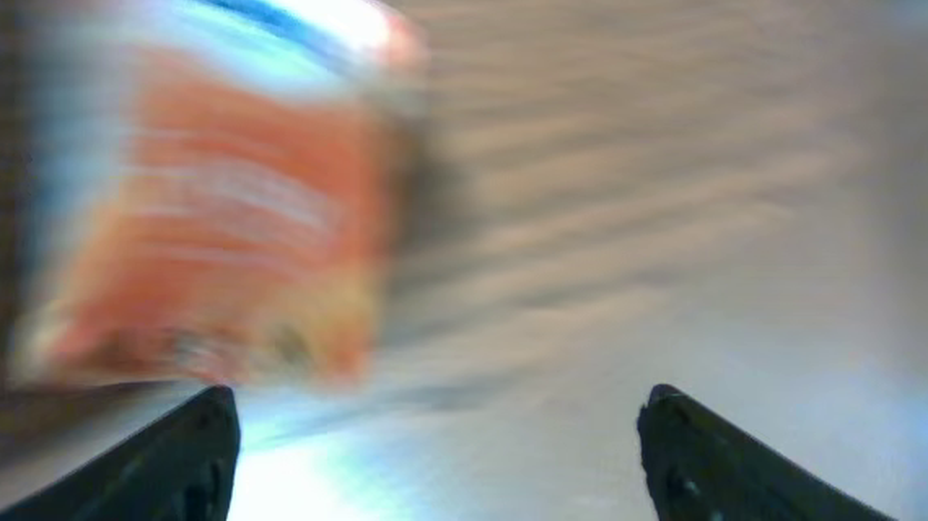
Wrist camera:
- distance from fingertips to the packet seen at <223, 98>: 3.0in
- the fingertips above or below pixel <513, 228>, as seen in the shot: below
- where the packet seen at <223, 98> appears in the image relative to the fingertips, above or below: above
